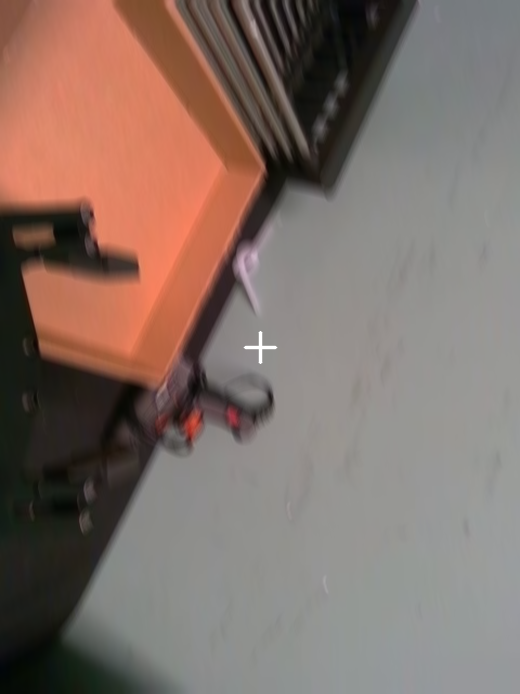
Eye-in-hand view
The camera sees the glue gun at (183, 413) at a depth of 14.3 in.
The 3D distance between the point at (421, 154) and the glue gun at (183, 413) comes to 13.9 in.
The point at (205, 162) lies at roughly 13.9 in from the camera.
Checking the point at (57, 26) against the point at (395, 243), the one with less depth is the point at (57, 26).
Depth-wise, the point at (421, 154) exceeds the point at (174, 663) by 2.7 in.
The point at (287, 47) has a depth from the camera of 14.6 in.
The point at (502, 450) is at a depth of 13.0 in.
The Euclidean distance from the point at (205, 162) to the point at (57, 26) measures 5.7 in.
